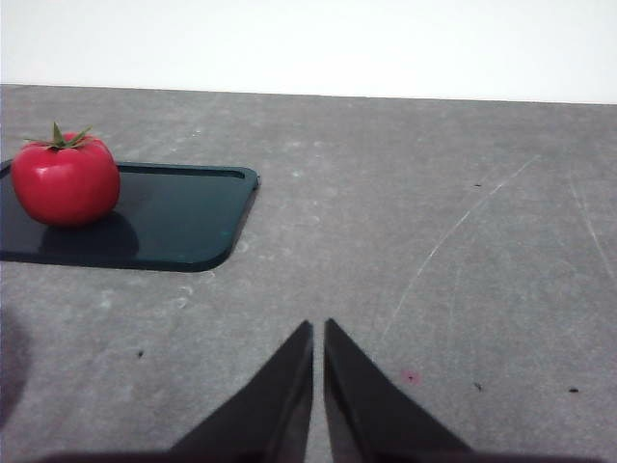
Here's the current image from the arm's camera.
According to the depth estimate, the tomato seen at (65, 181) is 32.5 centimeters from the camera.
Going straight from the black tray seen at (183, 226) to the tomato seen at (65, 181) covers 9.2 centimeters.
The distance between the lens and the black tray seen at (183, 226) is 36.8 centimeters.
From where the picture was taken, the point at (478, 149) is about 52.0 centimeters away.
